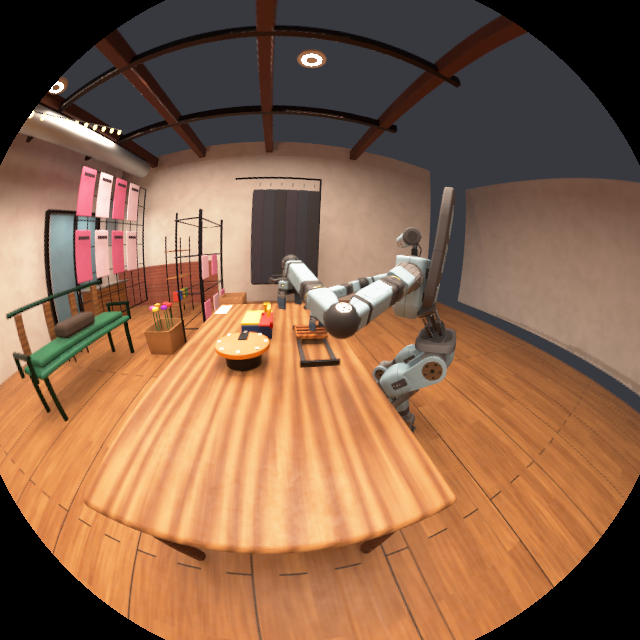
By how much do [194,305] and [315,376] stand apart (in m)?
5.056

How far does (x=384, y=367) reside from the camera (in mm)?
1443

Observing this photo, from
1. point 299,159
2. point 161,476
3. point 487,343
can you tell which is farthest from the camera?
point 299,159

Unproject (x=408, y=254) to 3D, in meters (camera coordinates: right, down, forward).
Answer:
(2.589, -1.916, 5.706)

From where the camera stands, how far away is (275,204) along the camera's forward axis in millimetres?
3679

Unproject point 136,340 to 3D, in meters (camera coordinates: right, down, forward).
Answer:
(-3.060, 0.342, 2.641)

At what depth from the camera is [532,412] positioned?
1.331 metres

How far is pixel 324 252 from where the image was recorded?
528.3 centimetres

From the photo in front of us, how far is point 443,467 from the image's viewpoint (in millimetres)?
1065

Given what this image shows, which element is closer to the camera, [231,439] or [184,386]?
[231,439]

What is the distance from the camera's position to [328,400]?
74.5cm

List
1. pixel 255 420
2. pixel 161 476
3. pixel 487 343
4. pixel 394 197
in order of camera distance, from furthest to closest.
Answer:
pixel 394 197 → pixel 487 343 → pixel 255 420 → pixel 161 476

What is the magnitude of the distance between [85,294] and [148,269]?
7.170ft

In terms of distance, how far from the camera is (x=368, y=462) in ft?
1.576

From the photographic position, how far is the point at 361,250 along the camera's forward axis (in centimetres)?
543.5

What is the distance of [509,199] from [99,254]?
1017.7 cm

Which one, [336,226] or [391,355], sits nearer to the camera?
[391,355]

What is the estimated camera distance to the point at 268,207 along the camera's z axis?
12.033ft

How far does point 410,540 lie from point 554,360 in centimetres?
440.2

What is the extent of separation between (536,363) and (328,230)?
5.432 meters

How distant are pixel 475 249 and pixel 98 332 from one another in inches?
367.91

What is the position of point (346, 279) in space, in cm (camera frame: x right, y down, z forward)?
(70.7, -108.0, 561.5)

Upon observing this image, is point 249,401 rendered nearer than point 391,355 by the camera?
Yes
